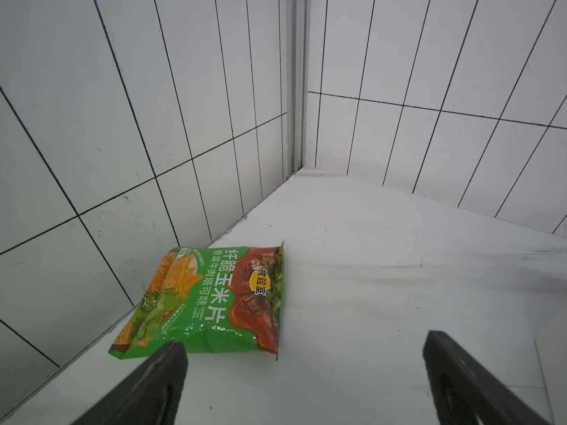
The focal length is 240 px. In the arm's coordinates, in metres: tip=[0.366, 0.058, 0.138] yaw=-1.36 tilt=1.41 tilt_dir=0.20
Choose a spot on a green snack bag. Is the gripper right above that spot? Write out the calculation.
Green snack bag: pixel (212, 302)
Spot straight below the gripper: below the picture
Offset right in the picture ≈ -0.068 m
Offset up in the picture ≈ 0.083 m
Picture right, in the arm's axes = (cos(yaw), sin(yaw)) = (cos(-1.36), sin(-1.36)) = (0.209, -0.978)
Picture up, in the arm's axes = (-sin(yaw), cos(yaw)) = (0.978, 0.209)
Move = offset right * picture right + offset up * picture up = -0.068 * (0.209, -0.978) + 0.083 * (0.978, 0.209) = (0.067, 0.084) m
Goal = tip + move = (0.366, 0.058) + (0.067, 0.084) = (0.433, 0.142) m
Length of the move = sqrt(0.067^2 + 0.084^2) = 0.107 m
Lined up (within 0.02 m)? 0.107 >= 0.02, so no
